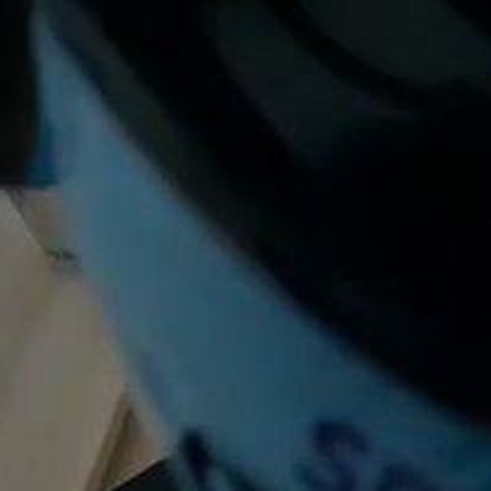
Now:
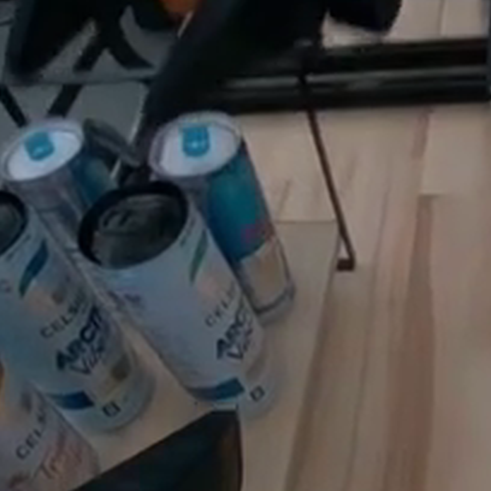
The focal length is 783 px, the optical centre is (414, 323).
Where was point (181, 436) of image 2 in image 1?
on the gripper
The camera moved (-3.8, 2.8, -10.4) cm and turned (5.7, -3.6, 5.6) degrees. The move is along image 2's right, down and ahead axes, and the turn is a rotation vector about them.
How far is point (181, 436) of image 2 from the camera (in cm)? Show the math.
Match in image 1: it moves with the camera, so can't triangulate
Depth ≈ 9.1 cm
